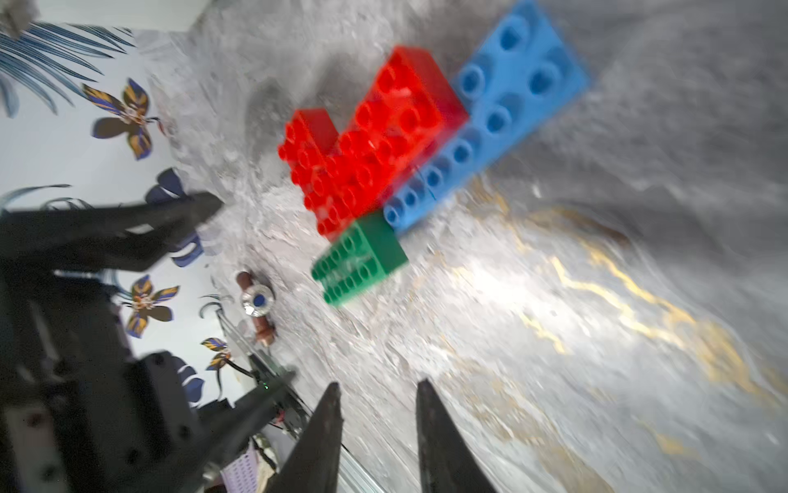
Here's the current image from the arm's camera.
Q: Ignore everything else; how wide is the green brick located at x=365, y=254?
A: About 1.1 inches across.
